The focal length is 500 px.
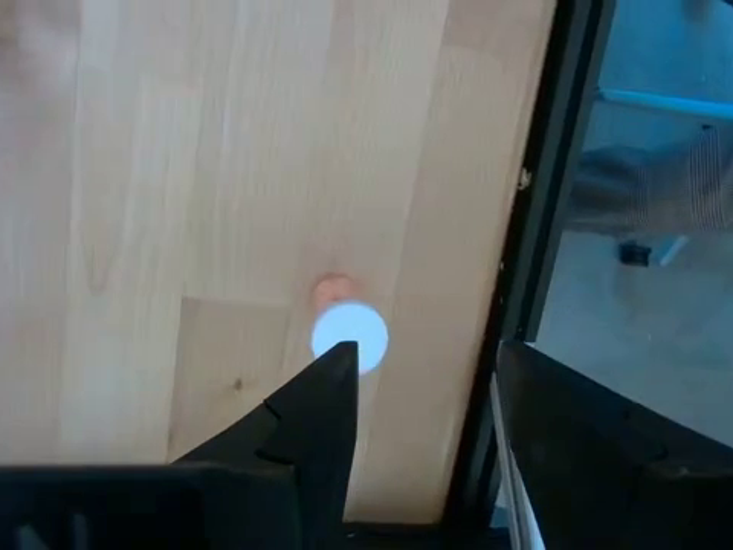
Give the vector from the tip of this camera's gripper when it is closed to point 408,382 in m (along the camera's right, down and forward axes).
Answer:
(0.008, 0.033, 0.134)

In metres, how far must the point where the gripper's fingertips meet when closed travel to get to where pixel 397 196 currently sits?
0.13

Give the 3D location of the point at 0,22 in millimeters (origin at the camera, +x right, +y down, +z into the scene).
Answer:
(-136, -94, 186)

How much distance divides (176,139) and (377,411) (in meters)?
0.15

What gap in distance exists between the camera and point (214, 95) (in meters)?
0.20

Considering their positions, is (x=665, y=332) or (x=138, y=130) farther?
(x=665, y=332)

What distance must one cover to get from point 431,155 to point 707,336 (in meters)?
1.26

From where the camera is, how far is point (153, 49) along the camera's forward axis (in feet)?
0.64

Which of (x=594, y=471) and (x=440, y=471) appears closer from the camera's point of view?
(x=594, y=471)

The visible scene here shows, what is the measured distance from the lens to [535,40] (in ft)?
0.71

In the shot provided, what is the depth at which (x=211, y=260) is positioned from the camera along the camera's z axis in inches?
8.50

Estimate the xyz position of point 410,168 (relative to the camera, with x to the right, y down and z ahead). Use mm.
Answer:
(20, -47, 221)

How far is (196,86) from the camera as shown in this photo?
0.658 feet

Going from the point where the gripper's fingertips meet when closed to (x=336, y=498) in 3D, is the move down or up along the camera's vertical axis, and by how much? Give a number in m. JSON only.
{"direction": "down", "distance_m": 0.018}

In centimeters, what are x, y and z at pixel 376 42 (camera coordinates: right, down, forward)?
(0.4, -9.8, 20.7)

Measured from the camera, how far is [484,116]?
22.1cm

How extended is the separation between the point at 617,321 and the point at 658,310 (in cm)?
10.8

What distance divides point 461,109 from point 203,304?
0.470 feet

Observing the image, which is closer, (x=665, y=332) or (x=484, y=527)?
(x=484, y=527)

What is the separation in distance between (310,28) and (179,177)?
0.08m

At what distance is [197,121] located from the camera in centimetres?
20.3

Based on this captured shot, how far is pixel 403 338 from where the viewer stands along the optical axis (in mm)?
238

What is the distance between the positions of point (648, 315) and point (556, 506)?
1236mm

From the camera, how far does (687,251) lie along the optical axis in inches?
43.88

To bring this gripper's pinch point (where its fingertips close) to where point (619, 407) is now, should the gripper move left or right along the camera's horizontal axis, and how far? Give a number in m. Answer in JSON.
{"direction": "right", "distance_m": 0.024}

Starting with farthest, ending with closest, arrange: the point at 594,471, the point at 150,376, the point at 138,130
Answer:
the point at 150,376, the point at 138,130, the point at 594,471

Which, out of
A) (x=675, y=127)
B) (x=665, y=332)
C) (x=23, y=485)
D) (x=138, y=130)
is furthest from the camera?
(x=665, y=332)
